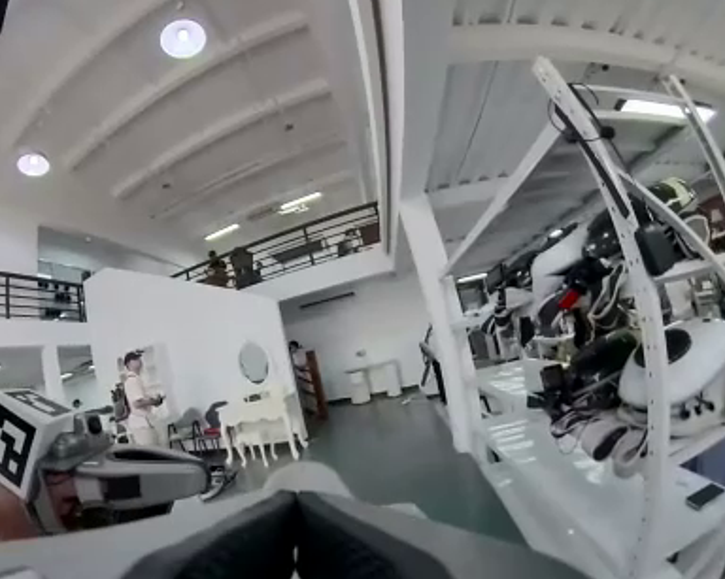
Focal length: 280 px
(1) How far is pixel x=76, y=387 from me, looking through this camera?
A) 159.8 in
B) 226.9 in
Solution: A)
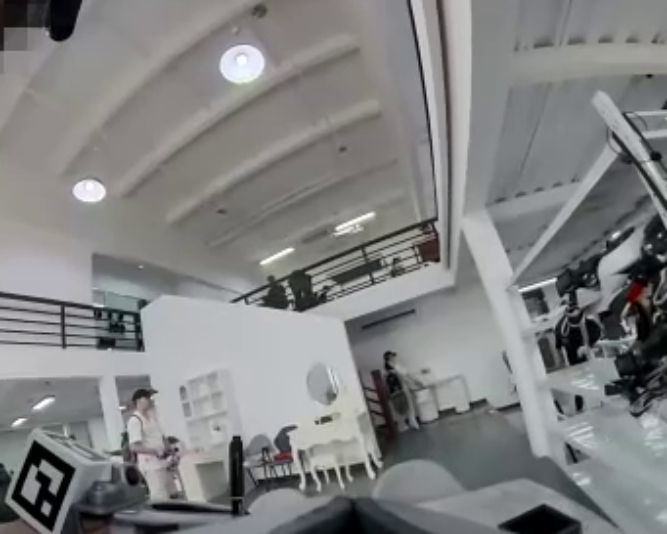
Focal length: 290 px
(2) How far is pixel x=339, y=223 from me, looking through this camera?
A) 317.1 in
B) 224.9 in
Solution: A)
